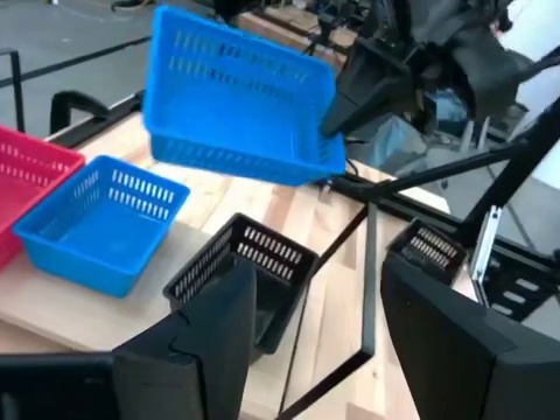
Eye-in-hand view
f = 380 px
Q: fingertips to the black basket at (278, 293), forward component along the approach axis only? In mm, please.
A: Approximately 298 mm.
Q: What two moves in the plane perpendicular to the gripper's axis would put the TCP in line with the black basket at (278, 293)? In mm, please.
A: Left by 18 mm, down by 190 mm.
